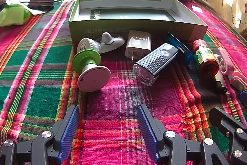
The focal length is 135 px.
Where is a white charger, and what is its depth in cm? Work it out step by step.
Position in the image: (138, 45)
Opposite edges: (126, 44), (151, 49)
Apparent size = √((151 − 126)² + (49 − 44)²) = 25 px
Actual size ≈ 3.2 cm
Distance from the camera = focal length × actual size ÷ apparent size = 135 × 3.2 ÷ 25 = 17.3 cm
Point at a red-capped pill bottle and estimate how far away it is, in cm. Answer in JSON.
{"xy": [205, 58], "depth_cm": 13.8}
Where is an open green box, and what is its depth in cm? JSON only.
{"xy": [129, 27], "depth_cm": 18.8}
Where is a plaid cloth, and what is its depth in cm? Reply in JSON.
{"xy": [25, 78], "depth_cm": 15.6}
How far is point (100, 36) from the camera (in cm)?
19.4
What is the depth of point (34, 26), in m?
0.254
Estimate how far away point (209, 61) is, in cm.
13.2
